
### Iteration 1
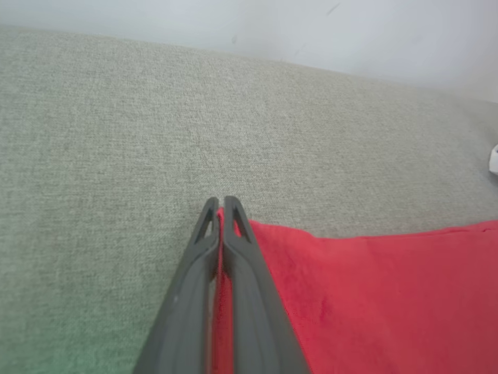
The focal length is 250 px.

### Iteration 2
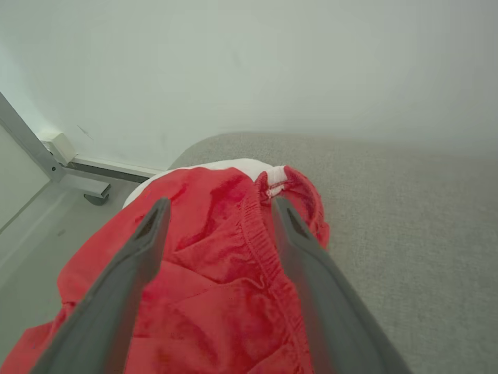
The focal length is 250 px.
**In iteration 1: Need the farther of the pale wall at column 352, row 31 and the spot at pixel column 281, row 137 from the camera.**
The pale wall at column 352, row 31.

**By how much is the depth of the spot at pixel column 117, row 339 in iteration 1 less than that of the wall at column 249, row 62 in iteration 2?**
31.7 cm.

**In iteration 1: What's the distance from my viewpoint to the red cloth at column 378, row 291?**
13.5 cm.

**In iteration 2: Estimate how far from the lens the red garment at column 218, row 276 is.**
16.9 cm.

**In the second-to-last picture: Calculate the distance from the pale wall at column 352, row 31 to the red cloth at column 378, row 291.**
39.8 cm.

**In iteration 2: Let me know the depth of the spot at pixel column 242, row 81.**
42.3 cm.

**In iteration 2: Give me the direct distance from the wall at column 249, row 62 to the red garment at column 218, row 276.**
34.3 cm.

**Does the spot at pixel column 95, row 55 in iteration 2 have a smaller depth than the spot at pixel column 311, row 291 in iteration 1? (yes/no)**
No.

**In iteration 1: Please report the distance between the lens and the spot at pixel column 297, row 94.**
21.7 cm.

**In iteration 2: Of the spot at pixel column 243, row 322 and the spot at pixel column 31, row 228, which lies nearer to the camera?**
The spot at pixel column 243, row 322.

